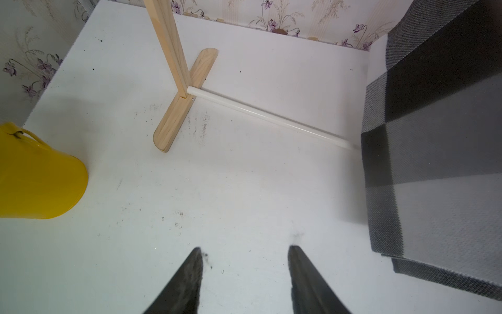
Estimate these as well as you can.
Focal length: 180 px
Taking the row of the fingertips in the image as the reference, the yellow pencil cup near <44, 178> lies above it.
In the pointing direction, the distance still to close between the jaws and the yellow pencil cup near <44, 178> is 11.7 cm.
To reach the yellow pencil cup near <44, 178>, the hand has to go left.
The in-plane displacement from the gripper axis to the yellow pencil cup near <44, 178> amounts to 24.7 cm to the left and 3.2 cm down.
